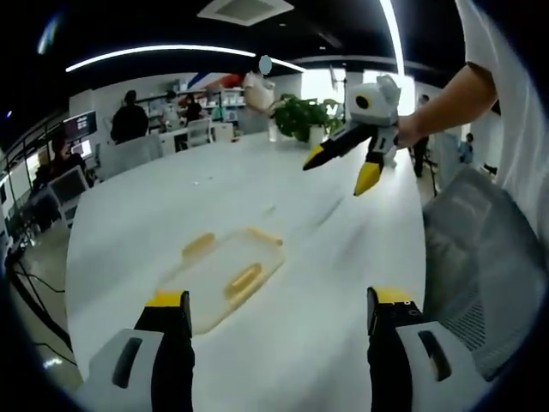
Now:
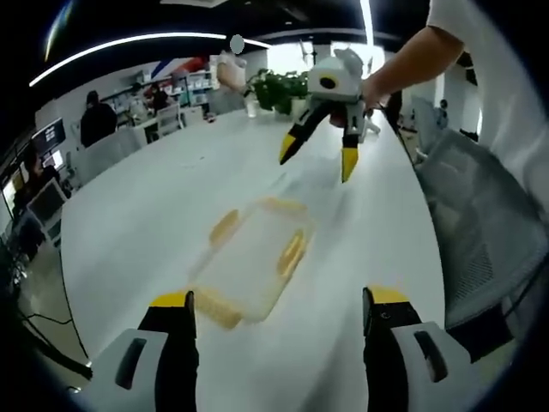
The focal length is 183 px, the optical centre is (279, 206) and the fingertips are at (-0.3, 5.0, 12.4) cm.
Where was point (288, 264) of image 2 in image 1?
[237, 294]
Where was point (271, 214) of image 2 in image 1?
[248, 242]
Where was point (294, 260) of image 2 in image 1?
[247, 290]
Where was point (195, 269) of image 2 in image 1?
[165, 277]
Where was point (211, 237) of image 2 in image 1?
[184, 253]
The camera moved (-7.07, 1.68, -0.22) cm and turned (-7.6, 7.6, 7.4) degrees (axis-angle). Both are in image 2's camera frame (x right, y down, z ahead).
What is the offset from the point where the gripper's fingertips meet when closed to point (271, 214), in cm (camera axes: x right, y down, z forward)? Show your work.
In image 1: (248, 242)
Lens distortion: small
Without the rotation = (248, 242) rotated by (7.6, -7.6, -7.4) degrees = (227, 223)
Parallax in x = 227 − 271 = -44 px
Pixels from centre = 227 − 279 = -52 px
Depth = (focal length × move right − pixels from centre × move ahead) / parallax = (183 × (-7.07) − (-52) × (-0.22)) / (-44) = (-1293.81 − 11.44) / (-44) = -1305.25 / (-44) = 29.7 cm
Right of the camera = (x − centre x) × depth / focal length = (271 − 279) × 29.7 / 183 = -1.3 cm
Down from the camera = (y − centre y) × depth / focal length = (214 − 206) × 29.7 / 183 = 1.3 cm
Offset = (right, down, depth) − fingertips = (-1.3, 1.3, 29.7) − (-0.3, 5.0, 12.4) = (-1.0, -3.7, 17.3) cm
Between the fingers? no
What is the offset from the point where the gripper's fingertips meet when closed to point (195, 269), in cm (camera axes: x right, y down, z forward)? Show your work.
In image 1: (165, 277)
Lens distortion: too large to triangulate
Depth ≈ 20.7 cm
Right of the camera ≈ -10.8 cm
Down from the camera ≈ 8.1 cm
Offset = (right, down, depth) − fingertips = (-10.8, 8.1, 20.7) − (-0.3, 5.0, 12.4) = (-10.5, 3.1, 8.3) cm
Between the fingers? no
